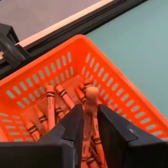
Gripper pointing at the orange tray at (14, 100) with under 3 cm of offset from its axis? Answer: no
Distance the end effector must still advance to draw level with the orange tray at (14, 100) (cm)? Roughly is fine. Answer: approximately 5 cm
